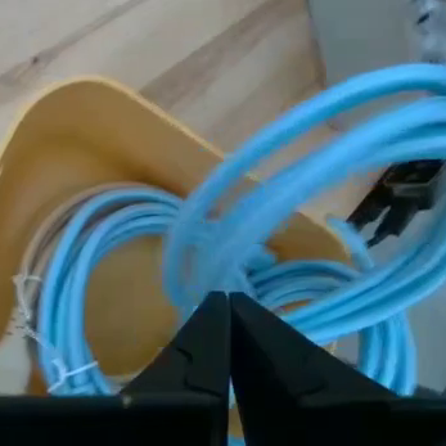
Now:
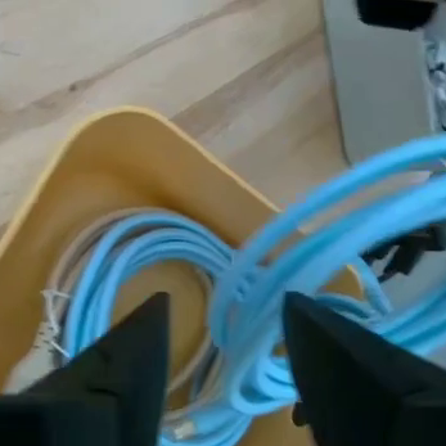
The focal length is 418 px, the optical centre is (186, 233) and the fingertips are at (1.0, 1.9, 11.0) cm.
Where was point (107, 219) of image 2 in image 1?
[79, 197]
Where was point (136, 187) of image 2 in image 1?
[110, 162]
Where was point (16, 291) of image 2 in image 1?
out of view
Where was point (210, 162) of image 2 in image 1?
[176, 130]
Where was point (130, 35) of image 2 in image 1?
out of view
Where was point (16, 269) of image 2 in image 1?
out of view
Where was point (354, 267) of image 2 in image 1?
[338, 234]
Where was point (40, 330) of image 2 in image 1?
[12, 316]
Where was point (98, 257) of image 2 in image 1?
[69, 238]
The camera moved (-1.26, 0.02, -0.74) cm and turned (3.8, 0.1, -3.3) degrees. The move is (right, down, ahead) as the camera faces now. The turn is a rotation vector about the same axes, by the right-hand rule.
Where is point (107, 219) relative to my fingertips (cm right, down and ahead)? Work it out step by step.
In image 1: (79, 197)
Lens distortion: small
Corrected for the turn = (79, 197) rotated by (-3.8, -0.1, 3.3) degrees = (80, 219)
Parallax in x = 80 - 107 = -27 px
Pixels from centre = 80 - 186 = -106 px
Depth = (focal length * move right - pixels from centre * move ahead) / parallax = (418 * (-1.26) - (-106) * (-0.74)) / (-27) = (-526.68 - 78.44) / (-27) = -605.12 / (-27) = 22.4 cm
Right of the camera = (x - centre x) * depth / focal length = (107 - 186) * 22.4 / 418 = -4.2 cm
Down from the camera = (y - centre y) * depth / focal length = (219 - 233) * 22.4 / 418 = -0.8 cm
Offset = (right, down, depth) - fingertips = (-4.2, -0.8, 22.4) - (1.0, 1.9, 11.0) = (-5.2, -2.7, 11.4) cm
Is that point where the fingertips would close? no
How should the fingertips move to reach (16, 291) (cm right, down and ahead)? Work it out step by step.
In image 1: out of view, so can't triangulate
Depth ≈ 21.5 cm
Right of the camera = (x - centre x) * depth / focal length = (16 - 186) * 21.5 / 418 = -8.7 cm
Down from the camera = (y - centre y) * depth / focal length = (291 - 233) * 21.5 / 418 = 3.0 cm
Offset = (right, down, depth) - fingertips = (-8.7, 3.0, 21.5) - (1.0, 1.9, 11.0) = (-9.7, 1.1, 10.5) cm
Is that point where the fingertips would close? no
